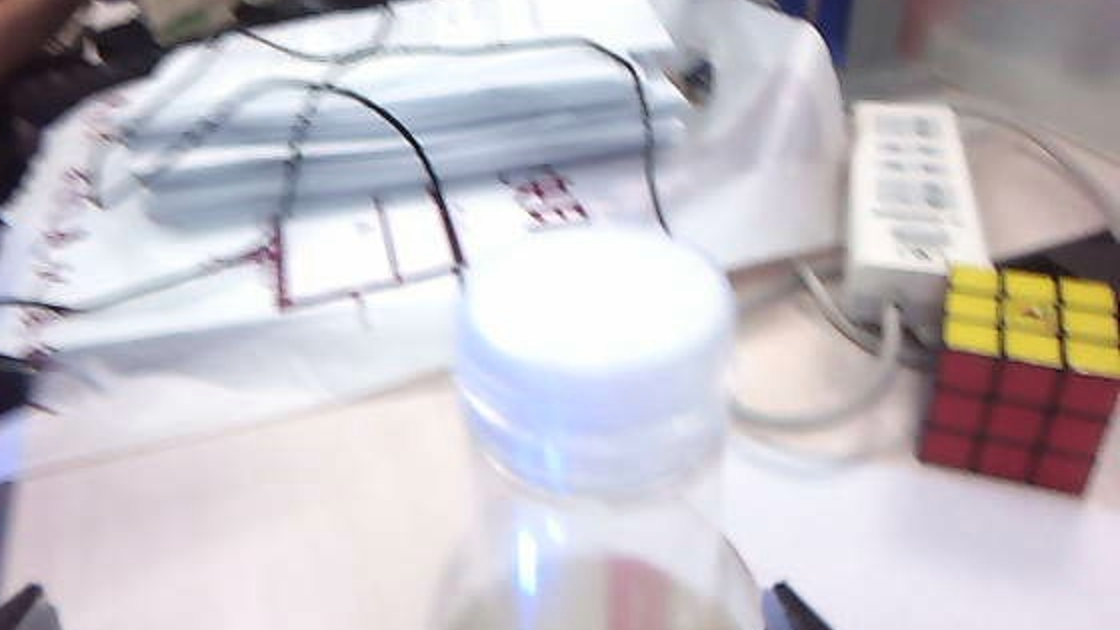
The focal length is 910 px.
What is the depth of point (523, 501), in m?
0.133
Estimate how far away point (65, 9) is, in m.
1.123
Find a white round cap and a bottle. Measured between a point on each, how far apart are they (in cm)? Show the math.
White round cap: pixel (593, 333), depth ~ 12.0 cm
Bottle: pixel (593, 605), depth ~ 13.8 cm
Gap in the image plane ~ 4.3 cm
Depth gap = 13.8 - 12.0 = 1.8 cm
Distance = sqrt(gap in the image plane**2 + depth gap**2) = sqrt(4.3**2 + 1.8**2) = 4.7 cm
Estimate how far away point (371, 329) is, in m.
0.423
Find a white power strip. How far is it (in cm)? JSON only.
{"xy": [913, 213], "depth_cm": 42.8}
